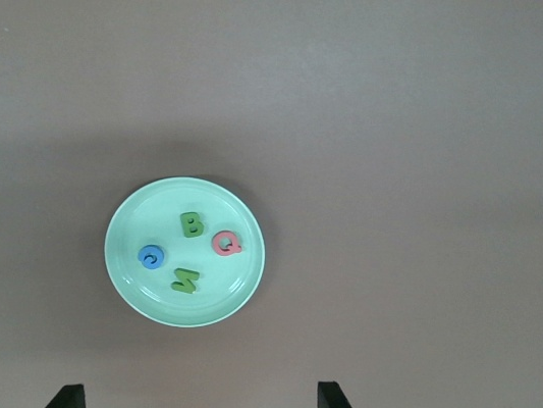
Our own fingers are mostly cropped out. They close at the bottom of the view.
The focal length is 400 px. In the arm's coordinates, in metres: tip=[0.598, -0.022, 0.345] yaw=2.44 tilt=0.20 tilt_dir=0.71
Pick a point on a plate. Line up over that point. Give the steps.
Plate: pixel (118, 256)
Going straight down, the gripper lands at: (225, 207)
Error right in the image ~ -0.136 m
Error up in the image ~ -0.061 m
Image right, in the arm's axes = (cos(yaw), sin(yaw)) = (cos(2.44), sin(2.44)) = (-0.764, 0.645)
Image up, in the arm's axes = (-sin(yaw), cos(yaw)) = (-0.645, -0.764)
Move = error right * image right + error up * image up = -0.136 * (-0.764, 0.645) + (-0.061) * (-0.645, -0.764) = (0.143, -0.041) m
Goal = tip + move = (0.598, -0.022) + (0.143, -0.041) = (0.741, -0.063) m
Length of the move = sqrt(0.143**2 + (-0.041)**2) = 0.149 m
Lined up before moving (within 0.02 m)? 0.149 >= 0.02, so no
